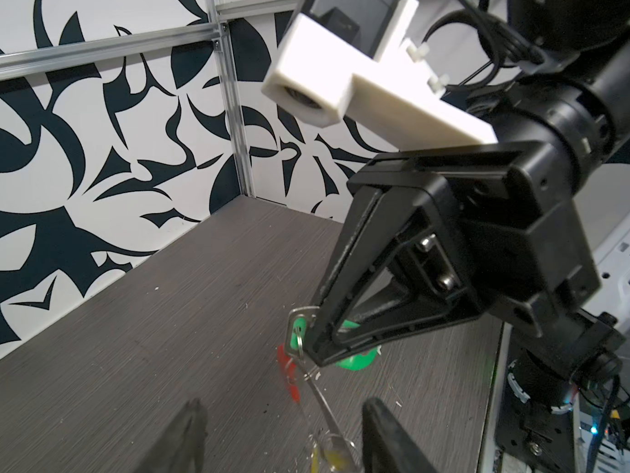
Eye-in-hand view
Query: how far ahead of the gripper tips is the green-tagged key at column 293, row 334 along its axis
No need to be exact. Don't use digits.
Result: five centimetres
